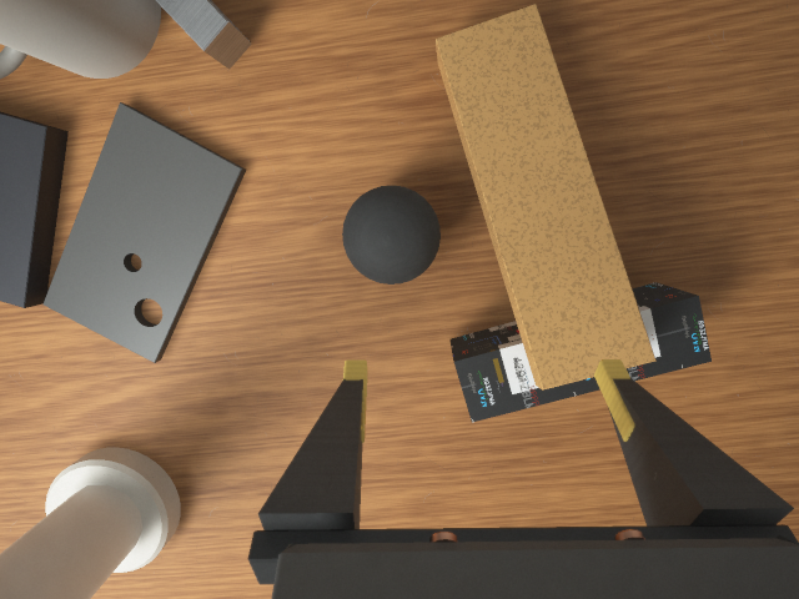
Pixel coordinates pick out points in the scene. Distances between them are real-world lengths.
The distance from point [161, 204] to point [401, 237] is 16.3 cm.
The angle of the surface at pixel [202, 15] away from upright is 90°.
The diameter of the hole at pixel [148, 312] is 1.9 cm.
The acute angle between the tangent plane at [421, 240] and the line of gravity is 50°.
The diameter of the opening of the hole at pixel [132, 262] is 1.2 cm.
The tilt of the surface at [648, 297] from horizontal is 90°.
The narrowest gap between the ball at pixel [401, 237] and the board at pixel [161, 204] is 7.6 cm.
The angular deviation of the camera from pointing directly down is 11°.
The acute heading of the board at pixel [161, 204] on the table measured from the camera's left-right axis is 62°.
